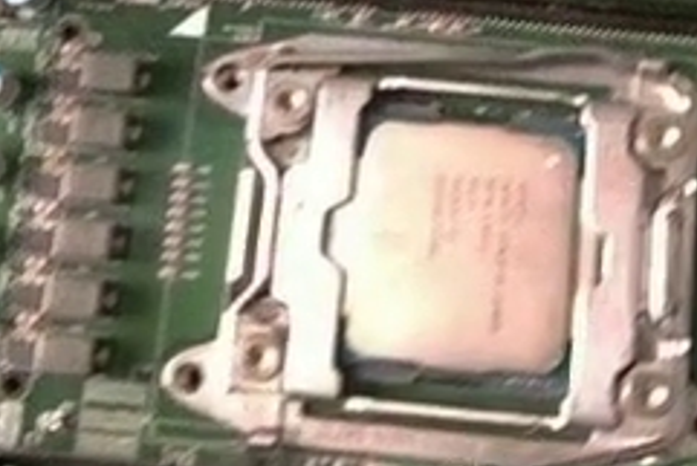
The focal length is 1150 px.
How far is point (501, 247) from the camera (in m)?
0.206
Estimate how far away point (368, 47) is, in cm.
21.9
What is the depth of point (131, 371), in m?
0.208
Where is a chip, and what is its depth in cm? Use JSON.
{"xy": [455, 235], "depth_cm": 20.6}
